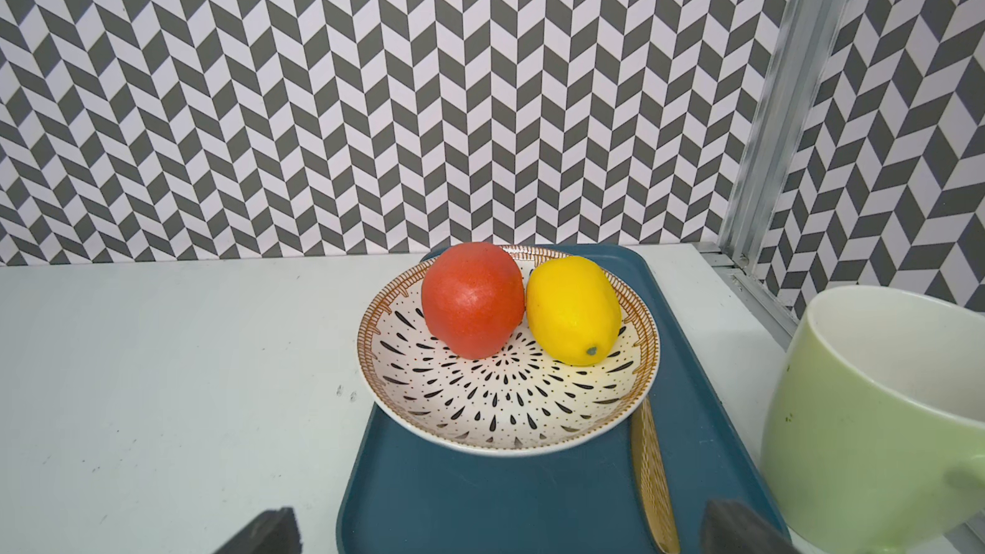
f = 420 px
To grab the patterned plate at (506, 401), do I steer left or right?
right
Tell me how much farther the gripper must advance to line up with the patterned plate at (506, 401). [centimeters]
13.1
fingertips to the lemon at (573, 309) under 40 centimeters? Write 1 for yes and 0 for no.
1
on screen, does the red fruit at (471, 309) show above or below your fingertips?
above
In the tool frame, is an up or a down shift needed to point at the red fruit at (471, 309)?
down
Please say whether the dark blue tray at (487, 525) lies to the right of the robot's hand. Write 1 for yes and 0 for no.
1
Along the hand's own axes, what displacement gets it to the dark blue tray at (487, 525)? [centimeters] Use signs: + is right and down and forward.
1.7, 11.6, 7.4
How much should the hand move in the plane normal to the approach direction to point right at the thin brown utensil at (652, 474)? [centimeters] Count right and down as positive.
10.5, 10.1
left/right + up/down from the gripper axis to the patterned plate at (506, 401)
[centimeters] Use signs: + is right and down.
3.2, 9.1
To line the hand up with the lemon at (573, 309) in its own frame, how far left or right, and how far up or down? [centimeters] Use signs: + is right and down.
7.2, 4.4
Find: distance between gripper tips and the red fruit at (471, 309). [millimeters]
168
